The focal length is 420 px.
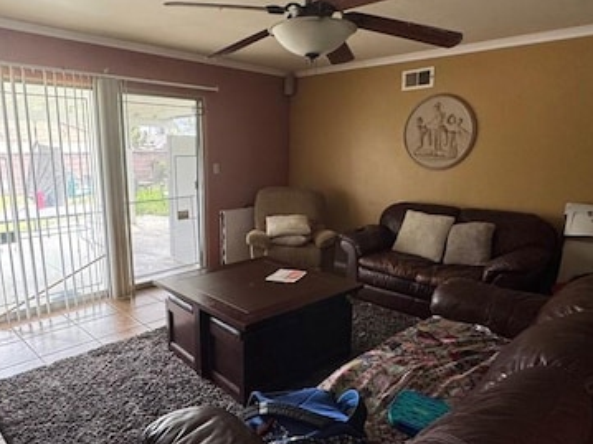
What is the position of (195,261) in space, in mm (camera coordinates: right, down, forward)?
(-1183, 469, 4761)

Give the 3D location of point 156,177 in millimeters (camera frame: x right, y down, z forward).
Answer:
(-1474, -454, 4285)

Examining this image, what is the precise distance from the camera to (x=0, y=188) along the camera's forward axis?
3144 mm

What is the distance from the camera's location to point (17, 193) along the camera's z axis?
322cm

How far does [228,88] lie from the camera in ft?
15.3

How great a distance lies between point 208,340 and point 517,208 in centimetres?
293

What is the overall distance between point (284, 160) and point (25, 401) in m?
3.94

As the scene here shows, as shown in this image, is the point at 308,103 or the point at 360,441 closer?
the point at 360,441

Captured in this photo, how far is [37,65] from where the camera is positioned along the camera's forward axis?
3.25 metres

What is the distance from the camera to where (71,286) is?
3.69 m

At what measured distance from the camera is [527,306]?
7.15ft

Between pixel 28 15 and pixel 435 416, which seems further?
pixel 28 15

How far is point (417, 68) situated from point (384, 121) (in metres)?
0.59

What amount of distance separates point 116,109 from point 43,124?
609mm

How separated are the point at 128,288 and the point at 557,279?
3.79 meters

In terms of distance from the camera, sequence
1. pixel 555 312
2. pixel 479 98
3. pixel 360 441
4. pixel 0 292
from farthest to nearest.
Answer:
pixel 479 98 → pixel 0 292 → pixel 555 312 → pixel 360 441

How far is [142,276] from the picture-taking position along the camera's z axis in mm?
4267

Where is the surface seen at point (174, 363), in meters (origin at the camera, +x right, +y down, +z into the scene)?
(-0.82, 0.95, 2.69)

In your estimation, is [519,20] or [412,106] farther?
[412,106]

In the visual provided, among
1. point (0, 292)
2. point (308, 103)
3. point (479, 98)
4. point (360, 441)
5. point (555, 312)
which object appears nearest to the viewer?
point (360, 441)

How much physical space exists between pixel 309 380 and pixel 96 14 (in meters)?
2.92

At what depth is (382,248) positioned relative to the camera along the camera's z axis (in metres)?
4.12

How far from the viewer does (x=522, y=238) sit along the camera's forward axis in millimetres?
3570
